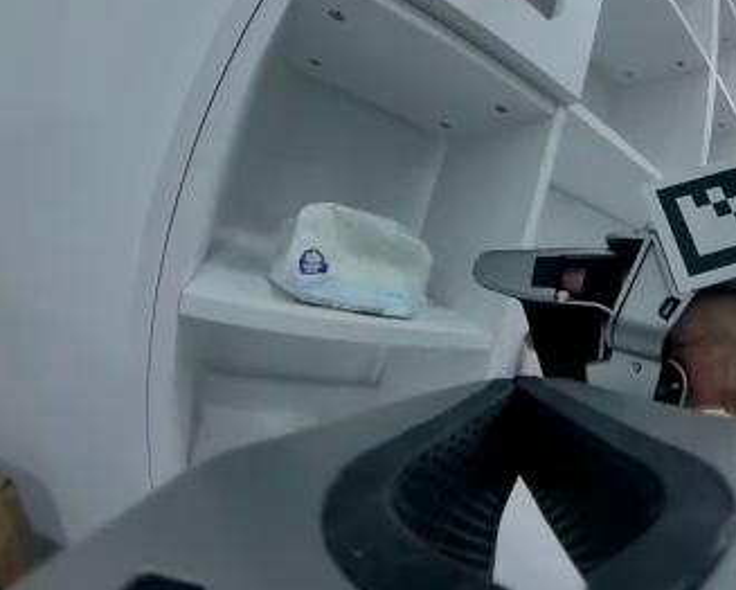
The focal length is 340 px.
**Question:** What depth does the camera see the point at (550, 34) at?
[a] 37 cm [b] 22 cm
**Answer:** b

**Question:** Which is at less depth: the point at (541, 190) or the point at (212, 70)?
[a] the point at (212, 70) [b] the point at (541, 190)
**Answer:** a

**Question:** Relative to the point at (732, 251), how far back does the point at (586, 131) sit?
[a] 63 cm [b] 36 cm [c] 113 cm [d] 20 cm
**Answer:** d

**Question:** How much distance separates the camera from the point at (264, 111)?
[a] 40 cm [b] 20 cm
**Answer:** a

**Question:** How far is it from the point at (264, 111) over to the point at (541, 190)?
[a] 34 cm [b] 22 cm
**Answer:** a

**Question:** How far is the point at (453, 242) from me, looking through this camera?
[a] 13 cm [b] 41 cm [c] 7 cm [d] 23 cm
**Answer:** b

